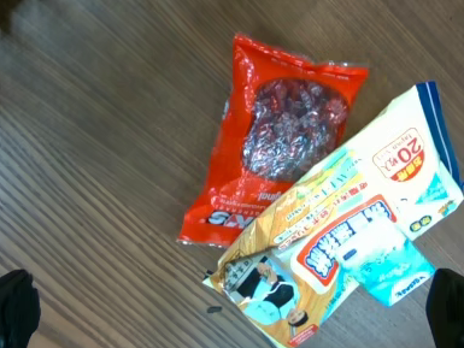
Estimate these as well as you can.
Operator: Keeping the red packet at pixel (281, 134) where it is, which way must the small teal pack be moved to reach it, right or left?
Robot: left
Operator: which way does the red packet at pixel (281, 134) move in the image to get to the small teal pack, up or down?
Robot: down
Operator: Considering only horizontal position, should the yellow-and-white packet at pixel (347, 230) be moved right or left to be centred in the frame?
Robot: left
